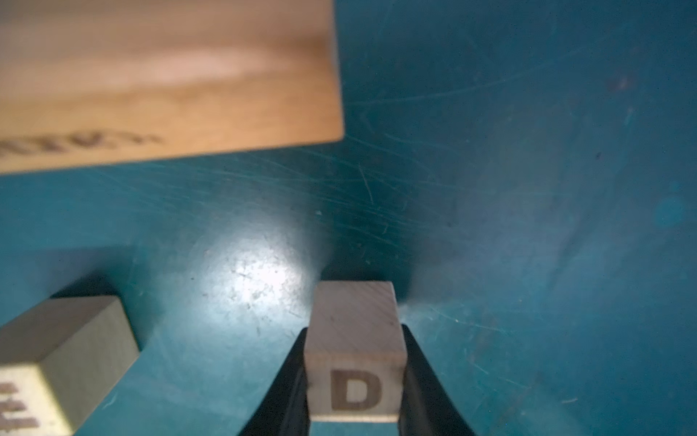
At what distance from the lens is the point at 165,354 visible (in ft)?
0.35

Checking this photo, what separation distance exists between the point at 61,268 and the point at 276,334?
0.283 ft

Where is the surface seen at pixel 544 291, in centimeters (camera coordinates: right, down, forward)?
(8.6, 3.2, 10.5)

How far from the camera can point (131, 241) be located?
0.302 feet

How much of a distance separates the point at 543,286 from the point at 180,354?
0.16m

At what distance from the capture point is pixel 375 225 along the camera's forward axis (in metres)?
0.09

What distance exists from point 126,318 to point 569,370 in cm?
20.4

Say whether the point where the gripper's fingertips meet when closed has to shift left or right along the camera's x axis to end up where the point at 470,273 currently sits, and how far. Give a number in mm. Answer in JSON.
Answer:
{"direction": "right", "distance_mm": 46}

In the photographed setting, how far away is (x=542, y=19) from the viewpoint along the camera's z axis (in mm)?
76

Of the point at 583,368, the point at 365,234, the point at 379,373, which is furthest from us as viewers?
the point at 583,368

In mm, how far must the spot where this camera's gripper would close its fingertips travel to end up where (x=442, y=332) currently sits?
41

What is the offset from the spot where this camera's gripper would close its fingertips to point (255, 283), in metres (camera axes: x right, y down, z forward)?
(-0.042, -0.024, 0.005)

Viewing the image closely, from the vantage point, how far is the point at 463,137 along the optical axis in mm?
85

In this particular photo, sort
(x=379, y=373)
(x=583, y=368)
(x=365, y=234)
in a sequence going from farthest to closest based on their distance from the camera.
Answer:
(x=583, y=368), (x=365, y=234), (x=379, y=373)

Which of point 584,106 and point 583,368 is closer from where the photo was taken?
point 584,106

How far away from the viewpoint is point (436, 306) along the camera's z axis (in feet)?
0.35

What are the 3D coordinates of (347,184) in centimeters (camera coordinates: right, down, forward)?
(0.0, -0.9, 8.9)

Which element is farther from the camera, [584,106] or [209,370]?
[209,370]

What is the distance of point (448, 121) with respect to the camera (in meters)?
0.08

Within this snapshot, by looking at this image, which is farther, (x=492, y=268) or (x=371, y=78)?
(x=492, y=268)

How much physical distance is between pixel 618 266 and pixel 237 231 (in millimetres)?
157

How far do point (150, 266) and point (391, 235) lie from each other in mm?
95

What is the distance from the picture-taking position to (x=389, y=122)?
83mm

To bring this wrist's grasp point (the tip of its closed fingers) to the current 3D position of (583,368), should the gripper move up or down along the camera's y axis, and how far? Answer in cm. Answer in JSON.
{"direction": "down", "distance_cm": 2.1}

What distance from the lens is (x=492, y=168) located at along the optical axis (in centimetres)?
8.9

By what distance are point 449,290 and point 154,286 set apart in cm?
12.1

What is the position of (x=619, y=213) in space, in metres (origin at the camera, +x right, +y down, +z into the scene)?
(0.108, 0.001, 0.096)
